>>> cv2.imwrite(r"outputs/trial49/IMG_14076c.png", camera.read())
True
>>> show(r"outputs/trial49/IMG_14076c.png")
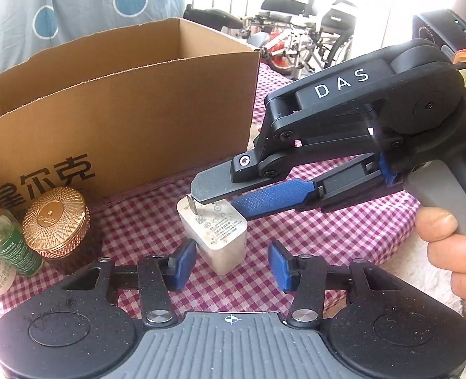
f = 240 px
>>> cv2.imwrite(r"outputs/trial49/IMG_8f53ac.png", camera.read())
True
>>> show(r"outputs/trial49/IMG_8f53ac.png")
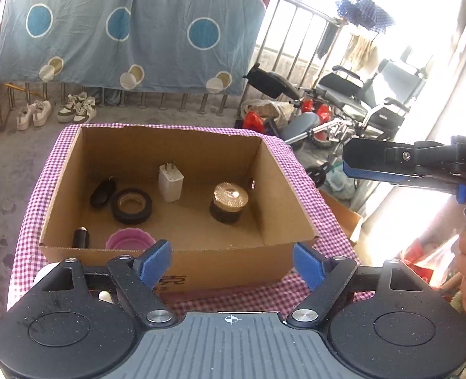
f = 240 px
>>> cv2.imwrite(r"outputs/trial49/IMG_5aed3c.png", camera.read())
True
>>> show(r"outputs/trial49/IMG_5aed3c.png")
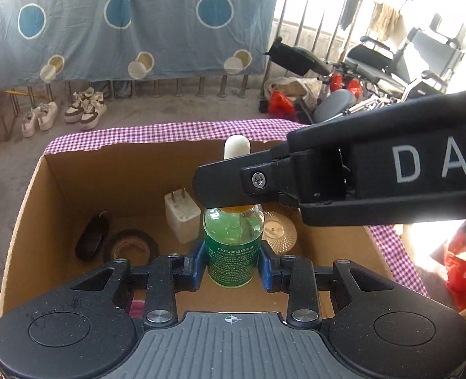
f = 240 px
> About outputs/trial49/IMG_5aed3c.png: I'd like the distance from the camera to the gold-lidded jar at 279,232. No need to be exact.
10 inches
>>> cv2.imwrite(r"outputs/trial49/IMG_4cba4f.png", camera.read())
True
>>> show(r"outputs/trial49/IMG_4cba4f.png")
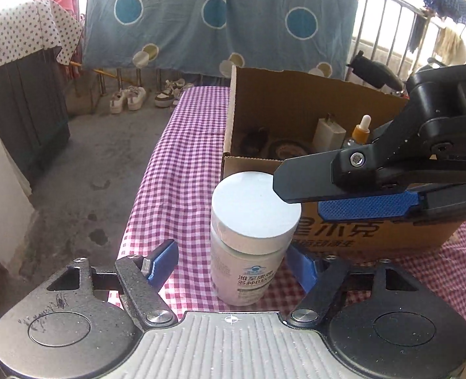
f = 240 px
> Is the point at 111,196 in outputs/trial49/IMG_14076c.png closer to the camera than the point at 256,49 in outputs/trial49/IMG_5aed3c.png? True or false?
true
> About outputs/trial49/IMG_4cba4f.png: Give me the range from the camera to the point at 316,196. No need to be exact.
3 inches
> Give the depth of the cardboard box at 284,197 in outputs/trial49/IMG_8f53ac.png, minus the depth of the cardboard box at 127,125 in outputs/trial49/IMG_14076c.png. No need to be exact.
7 inches
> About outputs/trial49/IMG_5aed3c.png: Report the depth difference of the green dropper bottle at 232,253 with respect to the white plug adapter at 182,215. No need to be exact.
-5 inches
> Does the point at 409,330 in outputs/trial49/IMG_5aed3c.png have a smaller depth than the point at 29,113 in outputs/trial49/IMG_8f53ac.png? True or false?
true
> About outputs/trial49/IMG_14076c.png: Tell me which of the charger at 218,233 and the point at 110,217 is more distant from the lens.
the point at 110,217
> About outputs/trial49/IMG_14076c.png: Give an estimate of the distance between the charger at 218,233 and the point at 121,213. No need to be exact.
4 inches
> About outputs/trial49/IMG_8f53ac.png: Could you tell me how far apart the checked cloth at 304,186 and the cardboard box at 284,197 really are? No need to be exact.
8 inches
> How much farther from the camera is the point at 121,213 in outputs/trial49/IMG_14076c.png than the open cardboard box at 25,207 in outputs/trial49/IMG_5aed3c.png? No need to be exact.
2 inches
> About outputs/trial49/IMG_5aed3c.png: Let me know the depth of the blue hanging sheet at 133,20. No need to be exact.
38 inches
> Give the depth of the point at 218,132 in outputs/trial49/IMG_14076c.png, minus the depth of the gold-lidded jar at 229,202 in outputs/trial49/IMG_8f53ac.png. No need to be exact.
-6 inches
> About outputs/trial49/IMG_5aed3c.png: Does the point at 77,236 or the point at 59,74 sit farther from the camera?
the point at 59,74
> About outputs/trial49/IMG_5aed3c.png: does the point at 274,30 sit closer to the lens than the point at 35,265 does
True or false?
false
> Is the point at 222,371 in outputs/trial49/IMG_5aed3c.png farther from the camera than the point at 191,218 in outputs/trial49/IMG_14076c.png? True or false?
false
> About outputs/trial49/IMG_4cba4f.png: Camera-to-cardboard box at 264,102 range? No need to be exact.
13 inches
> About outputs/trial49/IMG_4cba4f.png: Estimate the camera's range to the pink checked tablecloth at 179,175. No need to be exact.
11 inches
